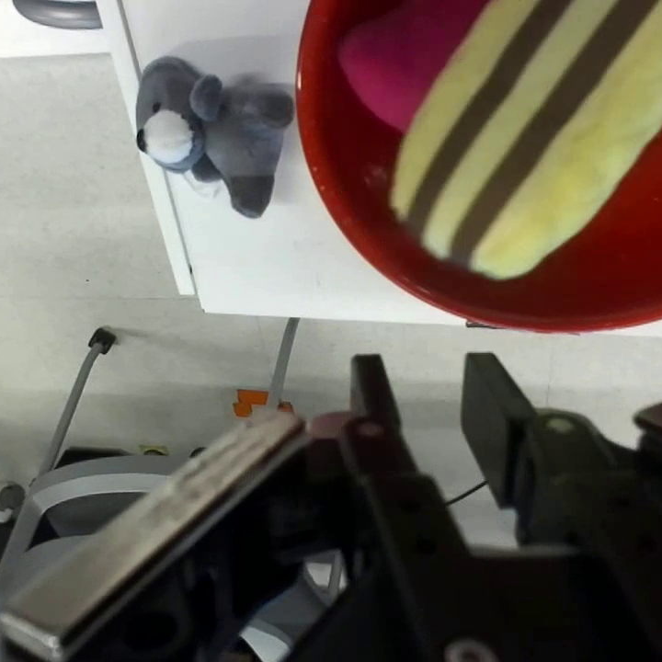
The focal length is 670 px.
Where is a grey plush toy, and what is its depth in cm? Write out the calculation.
Position in the image: (212, 127)
Opposite edges: (136, 115), (279, 157)
Apparent span = sqrt((279 - 136)^2 + (157 - 115)^2) = 149 px
Actual span ≈ 5.5 cm
Distance from the camera = focal length * actual span / apparent span = 670 * 5.5 / 149 = 24.7 cm
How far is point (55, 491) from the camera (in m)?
1.28
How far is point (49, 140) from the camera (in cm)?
126.4
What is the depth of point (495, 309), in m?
0.24
